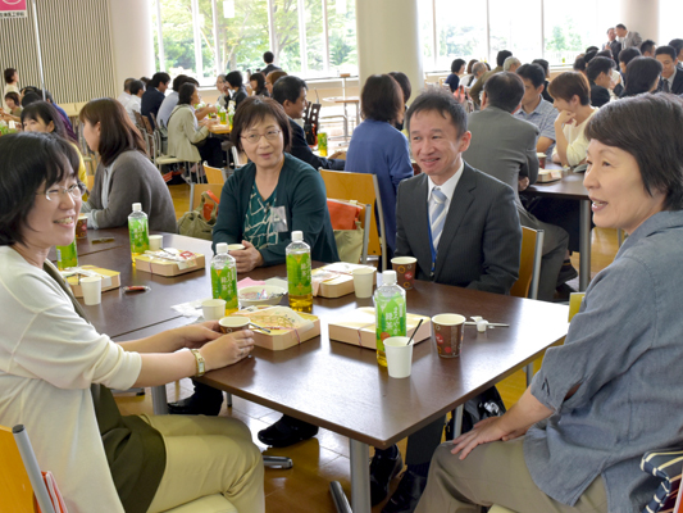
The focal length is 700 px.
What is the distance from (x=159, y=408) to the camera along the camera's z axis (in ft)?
7.28

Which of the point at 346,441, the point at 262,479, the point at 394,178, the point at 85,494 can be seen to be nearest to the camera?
the point at 85,494

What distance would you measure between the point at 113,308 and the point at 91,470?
80cm

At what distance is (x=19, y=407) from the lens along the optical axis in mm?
1397

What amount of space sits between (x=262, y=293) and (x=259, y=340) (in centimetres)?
36

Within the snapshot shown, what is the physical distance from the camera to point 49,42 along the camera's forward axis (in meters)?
12.0

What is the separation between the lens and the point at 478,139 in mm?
3643

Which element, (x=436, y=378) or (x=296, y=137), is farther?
(x=296, y=137)

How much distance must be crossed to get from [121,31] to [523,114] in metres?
9.26

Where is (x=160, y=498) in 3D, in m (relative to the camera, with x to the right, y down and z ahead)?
(-0.40, 0.53, 1.53)

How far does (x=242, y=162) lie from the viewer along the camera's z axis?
18.5ft

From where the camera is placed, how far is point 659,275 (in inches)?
49.0

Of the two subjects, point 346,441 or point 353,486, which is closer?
point 353,486

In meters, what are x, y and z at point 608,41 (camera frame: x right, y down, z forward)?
(5.47, -4.40, 14.33)

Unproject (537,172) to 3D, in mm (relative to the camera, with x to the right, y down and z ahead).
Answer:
(1056, -452, 3763)

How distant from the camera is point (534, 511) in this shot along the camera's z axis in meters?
1.40

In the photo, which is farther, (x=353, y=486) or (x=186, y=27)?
(x=186, y=27)

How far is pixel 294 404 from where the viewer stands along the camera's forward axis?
1443 millimetres

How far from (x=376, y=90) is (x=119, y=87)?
9.60 meters

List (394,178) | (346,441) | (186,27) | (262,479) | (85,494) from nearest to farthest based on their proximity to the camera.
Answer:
(85,494) < (262,479) < (346,441) < (394,178) < (186,27)

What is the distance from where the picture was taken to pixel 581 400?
4.44 feet

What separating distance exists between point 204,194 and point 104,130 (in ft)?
1.81

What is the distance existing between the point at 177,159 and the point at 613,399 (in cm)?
735
